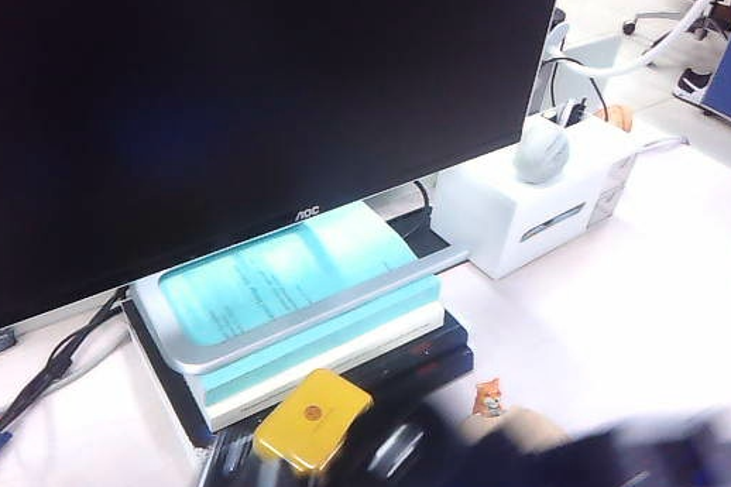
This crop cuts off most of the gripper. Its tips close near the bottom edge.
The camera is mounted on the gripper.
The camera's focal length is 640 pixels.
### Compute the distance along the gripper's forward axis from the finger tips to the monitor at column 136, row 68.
330mm.

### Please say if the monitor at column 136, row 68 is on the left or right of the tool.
Left.

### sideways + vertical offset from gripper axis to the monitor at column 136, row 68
Left by 116mm, then down by 37mm.

